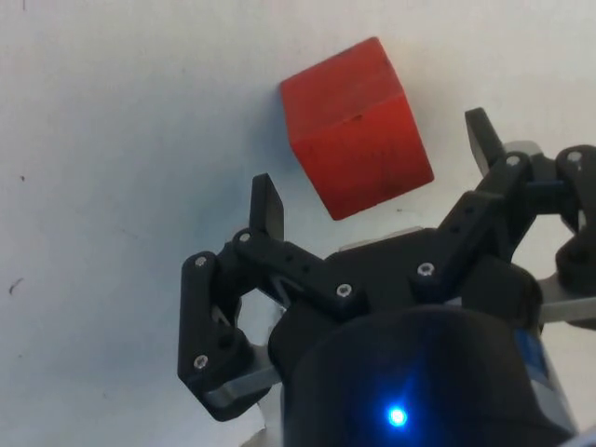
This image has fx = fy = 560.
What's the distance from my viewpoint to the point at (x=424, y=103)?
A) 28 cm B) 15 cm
A) 28 cm

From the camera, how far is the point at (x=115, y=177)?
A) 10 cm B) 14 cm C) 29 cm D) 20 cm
C) 29 cm

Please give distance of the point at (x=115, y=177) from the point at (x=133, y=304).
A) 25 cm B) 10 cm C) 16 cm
B) 10 cm

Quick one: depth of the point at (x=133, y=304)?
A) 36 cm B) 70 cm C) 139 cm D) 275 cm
A) 36 cm

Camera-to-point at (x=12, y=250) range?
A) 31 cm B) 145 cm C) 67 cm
A) 31 cm

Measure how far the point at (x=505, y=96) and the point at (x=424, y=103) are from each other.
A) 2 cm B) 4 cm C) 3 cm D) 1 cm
B) 4 cm

